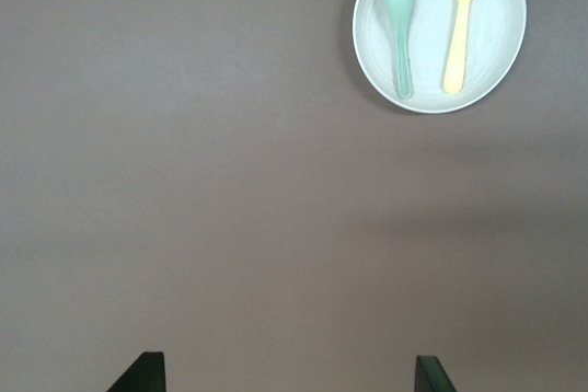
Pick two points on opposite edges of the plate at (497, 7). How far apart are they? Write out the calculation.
Actual size: about 20.2 cm
Opposite edges: (353, 32), (523, 32)
Size in pixels = 523 - 353 = 170 px
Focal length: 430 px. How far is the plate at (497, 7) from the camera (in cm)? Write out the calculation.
Depth = focal length * actual size / size in pixels = 430 * 20.2 / 170 = 51.1 cm
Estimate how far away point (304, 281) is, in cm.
60.5
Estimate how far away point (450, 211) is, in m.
0.570
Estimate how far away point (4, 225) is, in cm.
60.3
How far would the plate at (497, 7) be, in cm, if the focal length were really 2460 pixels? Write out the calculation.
Depth = focal length * actual size / size in pixels = 2460 * 20.2 / 170 = 292.3 cm
